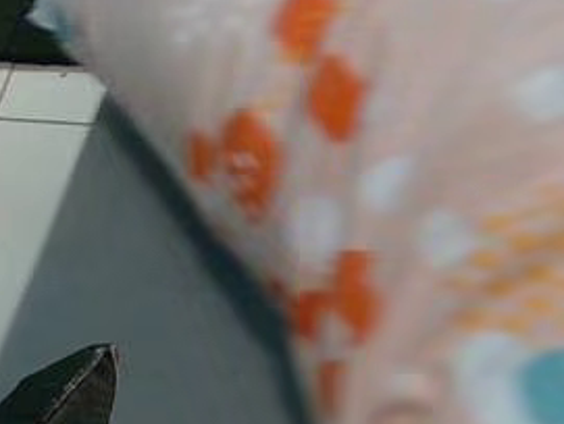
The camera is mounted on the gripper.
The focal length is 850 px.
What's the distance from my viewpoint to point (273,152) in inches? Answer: around 12.6 inches
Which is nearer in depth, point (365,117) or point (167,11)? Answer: point (365,117)
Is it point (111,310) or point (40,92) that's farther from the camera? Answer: point (40,92)
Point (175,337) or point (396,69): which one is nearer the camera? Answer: point (396,69)
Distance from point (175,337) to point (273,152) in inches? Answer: around 6.2 inches
